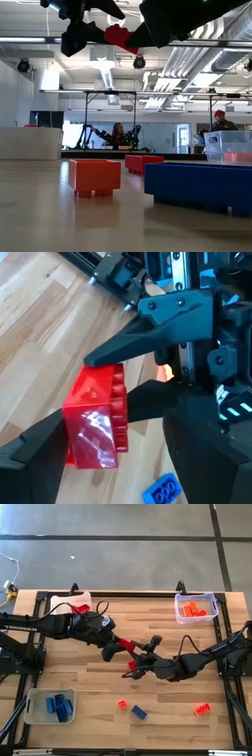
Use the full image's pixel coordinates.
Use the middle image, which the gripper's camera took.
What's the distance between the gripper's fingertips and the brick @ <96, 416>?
Approximately 0.7 in.

